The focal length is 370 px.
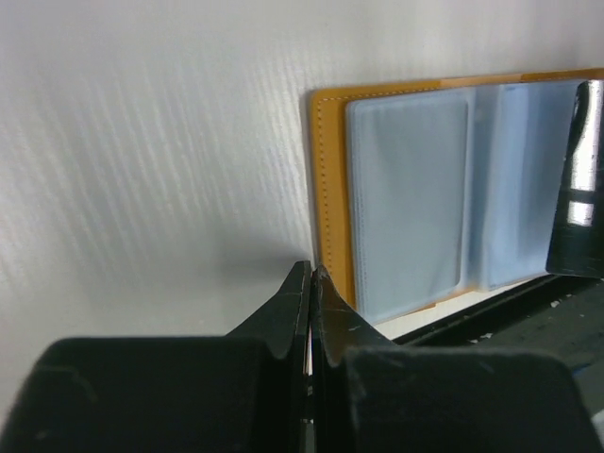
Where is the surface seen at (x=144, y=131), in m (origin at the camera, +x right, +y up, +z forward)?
(-0.051, 0.030, 0.116)

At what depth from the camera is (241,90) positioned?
0.124 m

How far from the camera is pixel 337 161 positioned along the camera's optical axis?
14.1cm

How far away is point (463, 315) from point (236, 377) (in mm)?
198

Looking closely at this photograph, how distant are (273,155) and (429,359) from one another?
0.363 ft

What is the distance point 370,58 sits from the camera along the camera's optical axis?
0.138 m

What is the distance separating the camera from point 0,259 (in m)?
0.110

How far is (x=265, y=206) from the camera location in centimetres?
13.8

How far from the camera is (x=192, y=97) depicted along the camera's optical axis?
0.119 meters

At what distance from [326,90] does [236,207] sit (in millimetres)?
54

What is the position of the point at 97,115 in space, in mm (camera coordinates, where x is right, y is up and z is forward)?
(-63, 34, 110)

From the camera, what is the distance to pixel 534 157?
0.537 feet

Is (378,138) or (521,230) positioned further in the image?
(521,230)

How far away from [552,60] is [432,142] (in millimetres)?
81

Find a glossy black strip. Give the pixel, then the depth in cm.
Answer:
(578, 170), 15.6 cm

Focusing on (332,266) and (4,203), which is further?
(332,266)

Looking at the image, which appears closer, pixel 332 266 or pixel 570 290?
pixel 332 266

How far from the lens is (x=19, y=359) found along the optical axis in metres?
0.120
